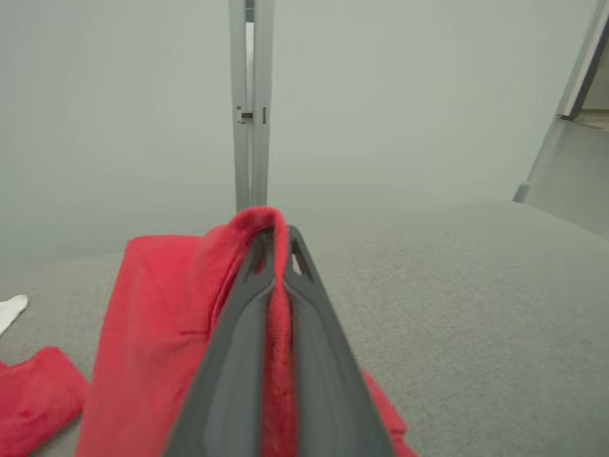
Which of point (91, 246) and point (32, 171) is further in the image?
point (91, 246)

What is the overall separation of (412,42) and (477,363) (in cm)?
66.6

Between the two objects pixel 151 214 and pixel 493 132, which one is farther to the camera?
pixel 493 132

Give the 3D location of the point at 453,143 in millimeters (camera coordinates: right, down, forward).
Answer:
(408, -234, 887)

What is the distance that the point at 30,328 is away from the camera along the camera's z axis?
275 millimetres

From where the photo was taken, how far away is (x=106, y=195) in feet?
2.000

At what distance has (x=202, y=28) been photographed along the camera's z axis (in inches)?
20.99

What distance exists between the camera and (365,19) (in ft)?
2.065

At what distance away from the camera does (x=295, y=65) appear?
2.042 feet

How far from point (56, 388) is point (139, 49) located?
545 mm

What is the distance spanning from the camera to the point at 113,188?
60.9 cm

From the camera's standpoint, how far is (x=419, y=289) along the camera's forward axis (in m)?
0.377

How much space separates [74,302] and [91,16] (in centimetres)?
47.5

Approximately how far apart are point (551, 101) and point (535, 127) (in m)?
0.079

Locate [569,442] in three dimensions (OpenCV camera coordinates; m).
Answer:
(0.202, 0.163, 0.251)

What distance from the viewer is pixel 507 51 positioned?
0.797m

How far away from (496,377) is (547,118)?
986 mm

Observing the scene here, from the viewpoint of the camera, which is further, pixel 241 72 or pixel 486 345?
pixel 241 72

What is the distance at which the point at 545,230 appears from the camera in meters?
0.547

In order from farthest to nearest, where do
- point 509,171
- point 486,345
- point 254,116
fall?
point 509,171
point 254,116
point 486,345

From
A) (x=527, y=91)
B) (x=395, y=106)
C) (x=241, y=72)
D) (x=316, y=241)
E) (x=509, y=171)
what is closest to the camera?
(x=316, y=241)

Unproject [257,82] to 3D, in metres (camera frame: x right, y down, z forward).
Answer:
(-0.094, -0.299, 0.612)

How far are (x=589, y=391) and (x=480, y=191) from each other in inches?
32.98
